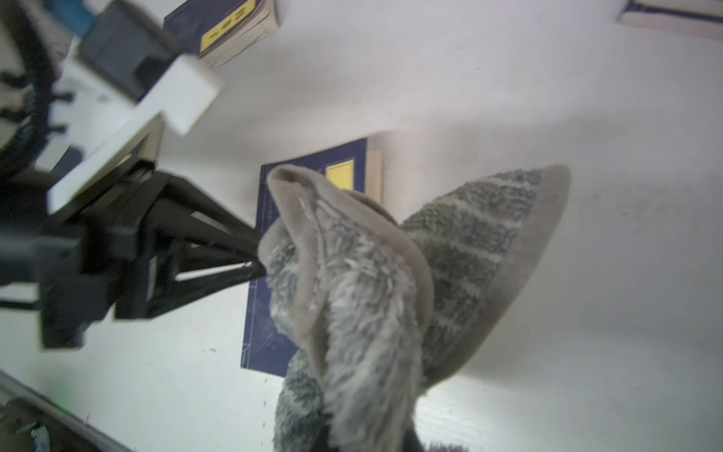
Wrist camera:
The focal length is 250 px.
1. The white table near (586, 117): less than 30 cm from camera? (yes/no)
Yes.
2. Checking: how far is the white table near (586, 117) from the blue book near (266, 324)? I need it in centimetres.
Approx. 30.4 cm.
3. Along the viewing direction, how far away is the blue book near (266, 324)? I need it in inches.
Approx. 9.3 in.
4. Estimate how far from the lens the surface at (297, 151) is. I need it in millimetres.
Approx. 256 mm.
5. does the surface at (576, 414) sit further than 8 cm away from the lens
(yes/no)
Yes.
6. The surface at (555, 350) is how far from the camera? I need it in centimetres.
Approx. 16.9 cm.
